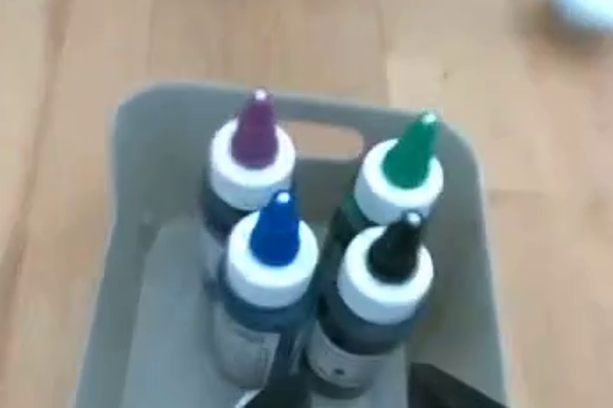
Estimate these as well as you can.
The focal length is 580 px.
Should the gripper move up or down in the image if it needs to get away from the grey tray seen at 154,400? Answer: up
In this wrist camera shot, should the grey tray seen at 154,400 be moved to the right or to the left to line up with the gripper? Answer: right
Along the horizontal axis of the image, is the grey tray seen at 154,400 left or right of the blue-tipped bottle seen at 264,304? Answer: left
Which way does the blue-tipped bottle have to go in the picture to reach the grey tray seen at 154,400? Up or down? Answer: down
